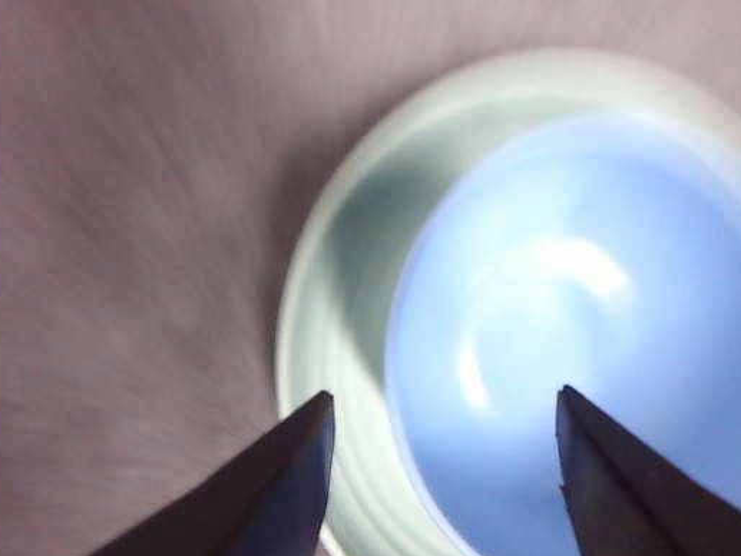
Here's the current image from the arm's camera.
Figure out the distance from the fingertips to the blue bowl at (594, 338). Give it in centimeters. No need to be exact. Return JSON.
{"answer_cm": 14}
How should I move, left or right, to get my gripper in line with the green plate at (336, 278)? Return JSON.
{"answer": "left"}
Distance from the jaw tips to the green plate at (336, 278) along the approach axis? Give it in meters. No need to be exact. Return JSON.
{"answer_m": 0.09}
